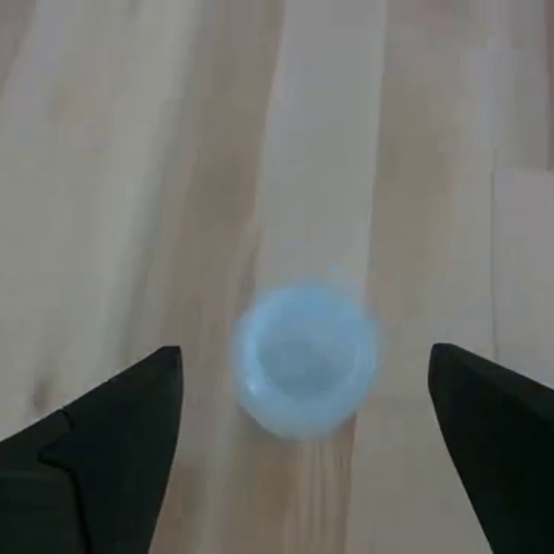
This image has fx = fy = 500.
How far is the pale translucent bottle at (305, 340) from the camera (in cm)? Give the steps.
Real span ≈ 5.2 cm
Endpoints: (305, 283), (305, 439)
Span in pixels = 439 - 283 = 156 px
Depth = focal length * real span / span in pixels = 500 * 5.2 / 156 = 16.7 cm
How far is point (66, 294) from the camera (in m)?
0.175
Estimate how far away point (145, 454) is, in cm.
8.1
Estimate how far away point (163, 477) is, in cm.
9.1
